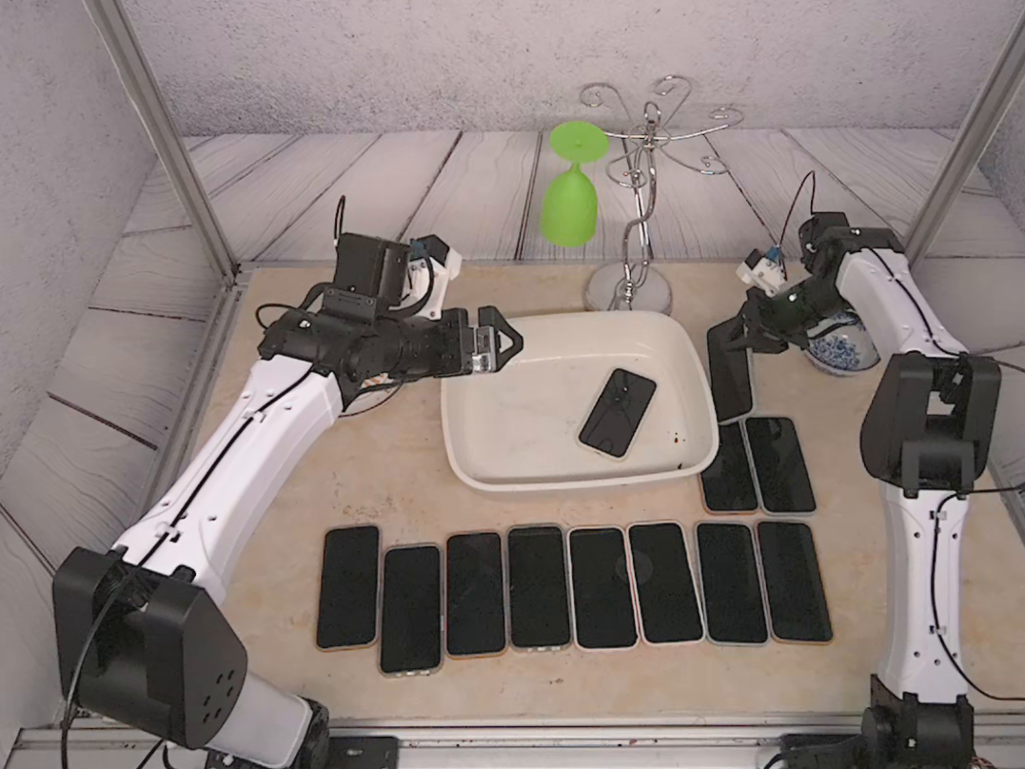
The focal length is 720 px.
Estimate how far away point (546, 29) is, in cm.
96.2
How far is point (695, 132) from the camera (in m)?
0.942
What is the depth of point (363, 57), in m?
0.991
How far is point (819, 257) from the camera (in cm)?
82.9
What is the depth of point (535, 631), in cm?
84.1
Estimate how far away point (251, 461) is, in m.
0.488
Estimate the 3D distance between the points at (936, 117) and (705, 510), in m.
0.672
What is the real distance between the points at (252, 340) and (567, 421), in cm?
52.7
